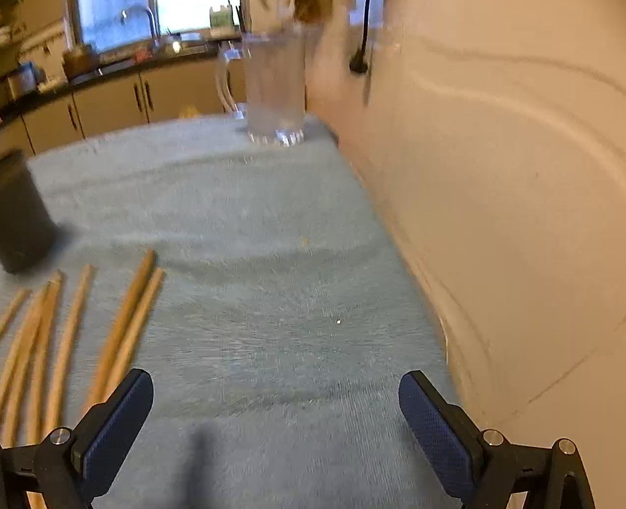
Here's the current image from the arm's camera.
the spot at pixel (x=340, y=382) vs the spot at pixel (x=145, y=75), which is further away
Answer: the spot at pixel (x=145, y=75)
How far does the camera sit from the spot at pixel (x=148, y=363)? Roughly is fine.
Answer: 15 cm
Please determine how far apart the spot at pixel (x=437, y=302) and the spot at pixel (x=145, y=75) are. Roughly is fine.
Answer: 142 cm
